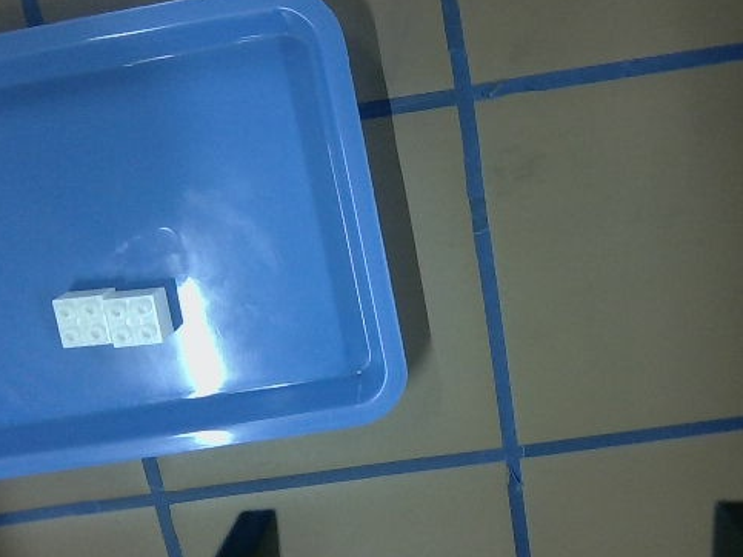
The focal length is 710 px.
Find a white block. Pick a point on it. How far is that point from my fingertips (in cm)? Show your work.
Where the fingertips would meet: pixel (492, 525), depth ≈ 16.0 cm
White block: pixel (139, 320), depth ≈ 44.2 cm
Ahead = object depth − fingertip depth = 44.2 − 16.0 = 28.2 cm
Right of the fingertips ≈ -20.1 cm
Down from the fingertips ≈ -2.1 cm
Straight-line distance = √(ahead² + right² + down²) = √(28.2² + (-20.1)² + (-2.1)²) = 34.7 cm
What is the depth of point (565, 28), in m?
0.42
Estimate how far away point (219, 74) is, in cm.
42.5
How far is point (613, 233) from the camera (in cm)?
44.8
